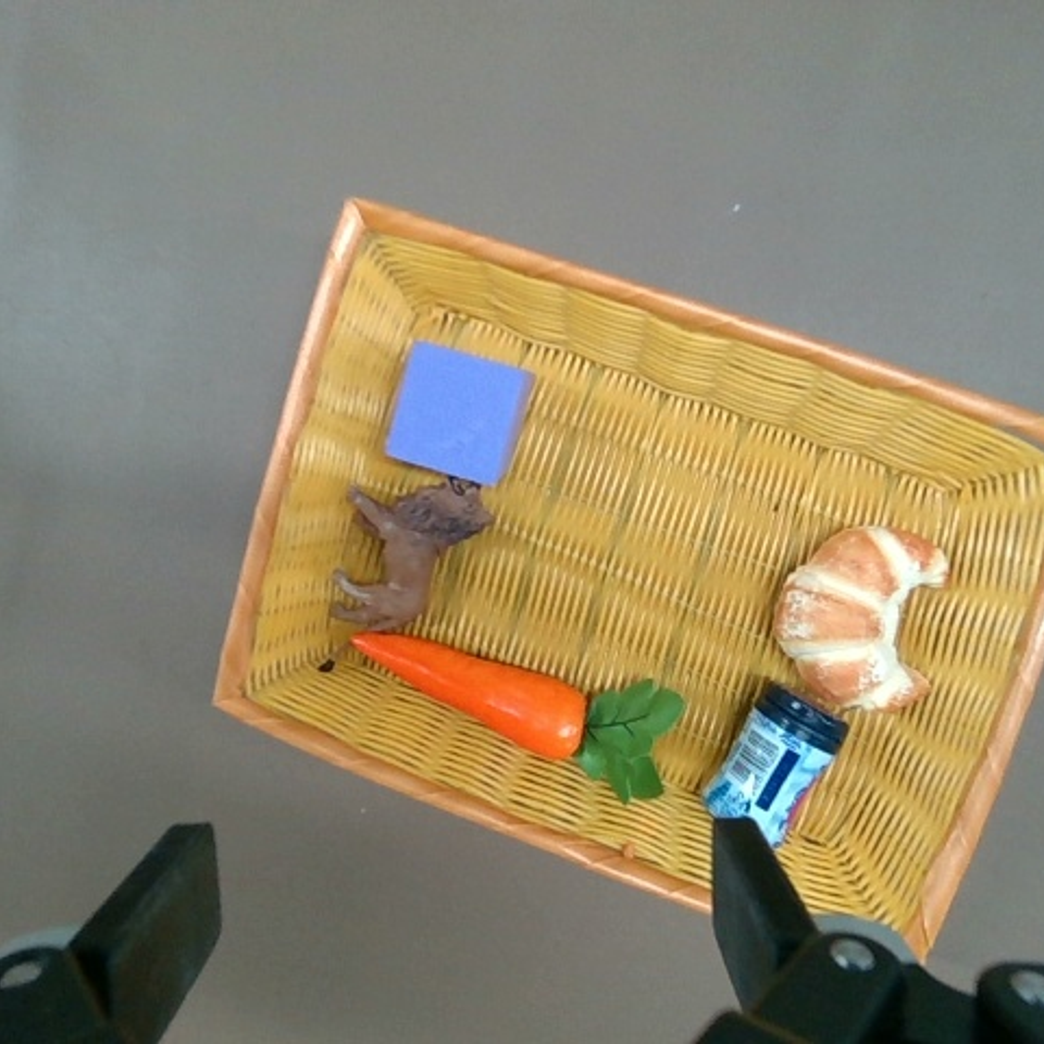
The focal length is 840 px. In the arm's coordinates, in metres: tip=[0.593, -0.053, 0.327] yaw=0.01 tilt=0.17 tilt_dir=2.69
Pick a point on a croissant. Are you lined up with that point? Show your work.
Croissant: at (844, 599)
Where the gripper would land: (586, 606)
Offset right in the picture ≈ 0.134 m
Offset up in the picture ≈ 0.011 m
Picture right, in the arm's axes = (cos(yaw), sin(yaw)) = (cos(0.01), sin(0.01)) = (1.000, 0.010)
Picture up, in the arm's axes = (-sin(yaw), cos(yaw)) = (-0.010, 1.000)
Move = offset right × picture right + offset up × picture up = 0.134 × (1.000, 0.010) + 0.011 × (-0.010, 1.000) = (0.134, 0.012) m
Goal = tip + move = (0.593, -0.053) + (0.134, 0.012) = (0.727, -0.041) m
Distance to move = √(0.134² + 0.012²) = 0.135 m
Lined up (within 0.02 m)? 0.135 ≥ 0.02, so no
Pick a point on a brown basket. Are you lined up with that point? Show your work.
Brown basket: at (699, 444)
Where the gripper would land: (586, 606)
Offset right in the picture ≈ 0.065 m
Offset up in the picture ≈ 0.091 m
Picture right, in the arm's axes = (cos(yaw), sin(yaw)) = (cos(0.01), sin(0.01)) = (1.000, 0.010)
Picture up, in the arm's axes = (-sin(yaw), cos(yaw)) = (-0.010, 1.000)
Move = offset right × picture right + offset up × picture up = 0.065 × (1.000, 0.010) + 0.091 × (-0.010, 1.000) = (0.064, 0.092) m
Goal = tip + move = (0.593, -0.053) + (0.064, 0.092) = (0.657, 0.039) m
Distance to move = √(0.064² + 0.092²) = 0.112 m
Lined up (within 0.02 m)? 0.112 ≥ 0.02, so no
